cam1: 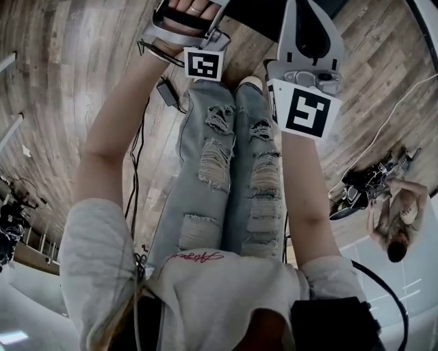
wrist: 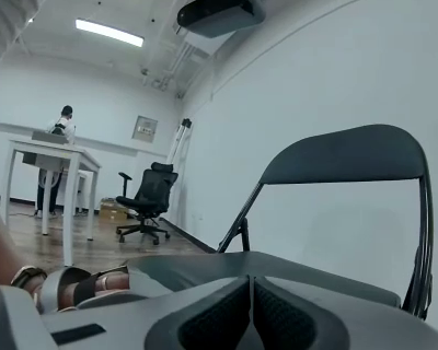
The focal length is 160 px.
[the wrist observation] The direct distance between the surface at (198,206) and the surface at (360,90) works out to 6.6 feet.
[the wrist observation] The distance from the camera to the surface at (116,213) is 10.1 feet.
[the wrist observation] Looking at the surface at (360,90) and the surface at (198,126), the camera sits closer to the surface at (360,90).
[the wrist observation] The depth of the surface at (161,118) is 13.1 feet.
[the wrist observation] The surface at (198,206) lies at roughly 7.0 feet from the camera.
